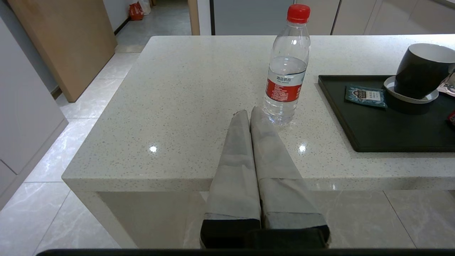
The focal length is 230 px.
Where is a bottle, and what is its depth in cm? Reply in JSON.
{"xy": [289, 54], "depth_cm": 36.7}
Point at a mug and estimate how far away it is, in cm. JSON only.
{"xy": [427, 65], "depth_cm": 44.2}
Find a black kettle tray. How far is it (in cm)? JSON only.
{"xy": [383, 130], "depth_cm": 44.3}
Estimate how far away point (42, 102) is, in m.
1.441
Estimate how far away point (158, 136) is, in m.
0.439
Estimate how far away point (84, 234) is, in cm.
110.9
